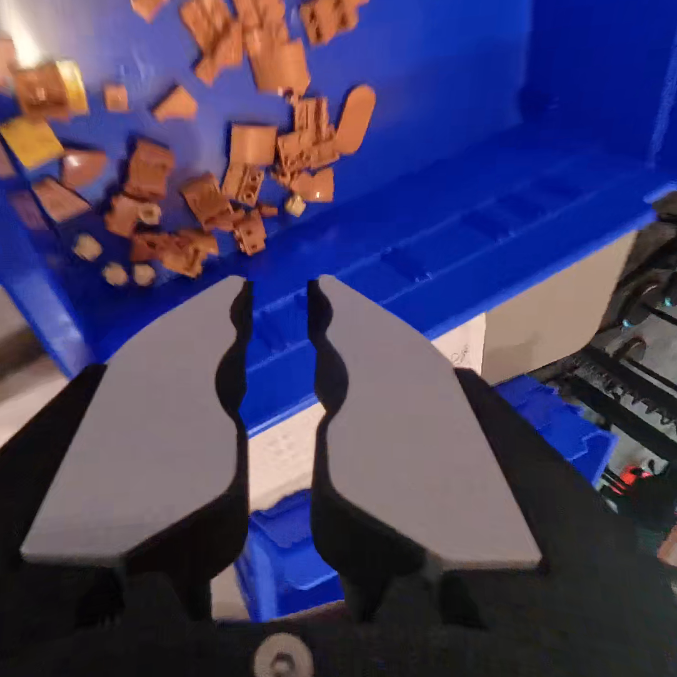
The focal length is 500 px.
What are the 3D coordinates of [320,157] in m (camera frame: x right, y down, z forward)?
(-0.010, -0.088, 0.242)

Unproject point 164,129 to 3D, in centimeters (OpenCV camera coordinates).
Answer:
(-7.4, -8.8, 20.1)

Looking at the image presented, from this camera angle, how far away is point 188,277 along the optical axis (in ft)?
0.777

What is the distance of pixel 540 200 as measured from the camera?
253mm

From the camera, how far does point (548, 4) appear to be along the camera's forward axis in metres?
0.259

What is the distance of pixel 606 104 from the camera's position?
0.263 m

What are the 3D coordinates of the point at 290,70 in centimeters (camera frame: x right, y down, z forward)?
(-2.1, -11.1, 20.3)

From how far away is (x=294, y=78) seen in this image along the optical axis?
206 mm

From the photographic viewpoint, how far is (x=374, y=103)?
248 millimetres

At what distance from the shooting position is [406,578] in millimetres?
64

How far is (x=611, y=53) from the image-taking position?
25.0 centimetres

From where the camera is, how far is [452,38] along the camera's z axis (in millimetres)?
252
